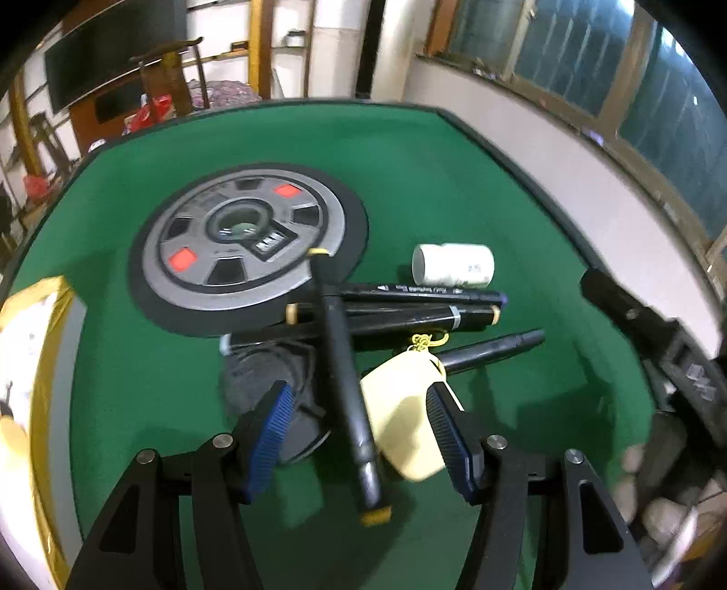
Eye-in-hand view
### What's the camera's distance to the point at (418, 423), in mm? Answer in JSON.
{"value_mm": 128}

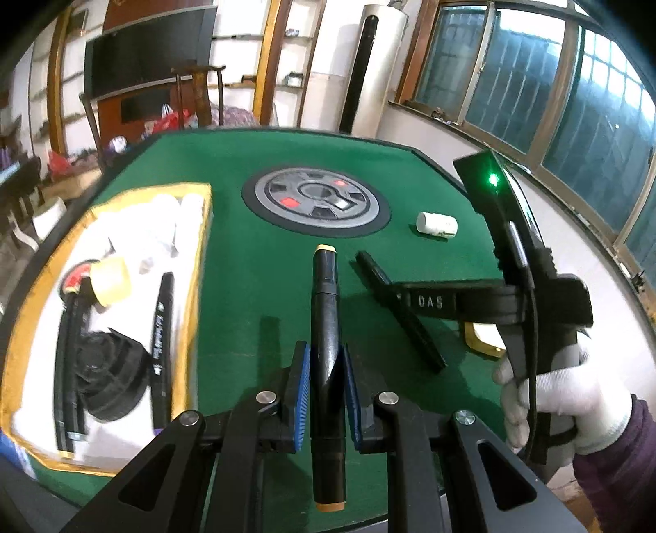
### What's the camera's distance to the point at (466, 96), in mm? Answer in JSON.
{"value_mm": 1114}

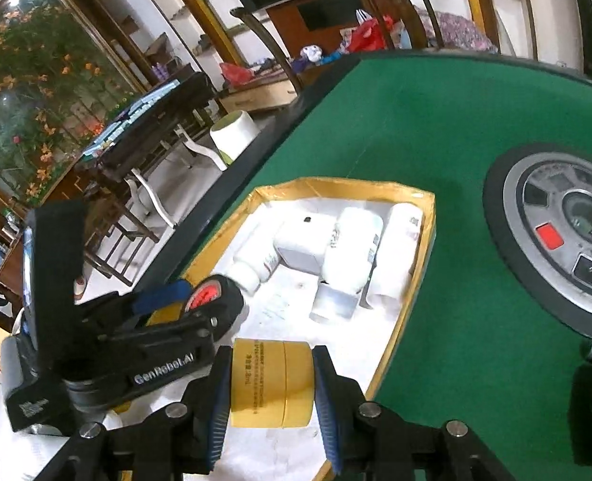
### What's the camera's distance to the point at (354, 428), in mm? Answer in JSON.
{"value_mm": 68}

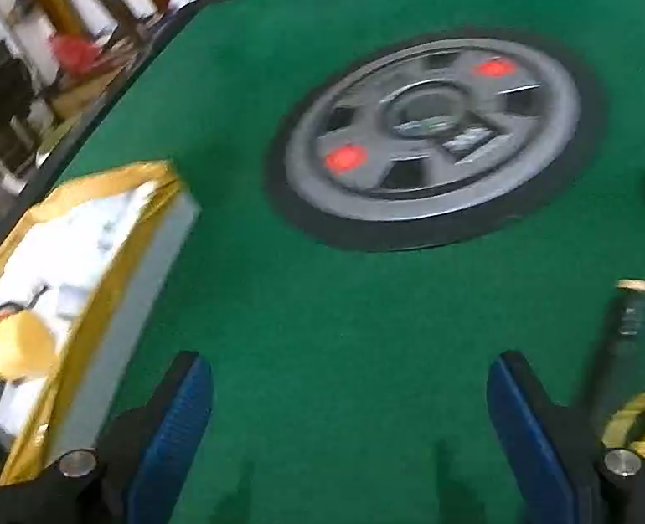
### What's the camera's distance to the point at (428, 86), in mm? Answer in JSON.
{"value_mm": 338}

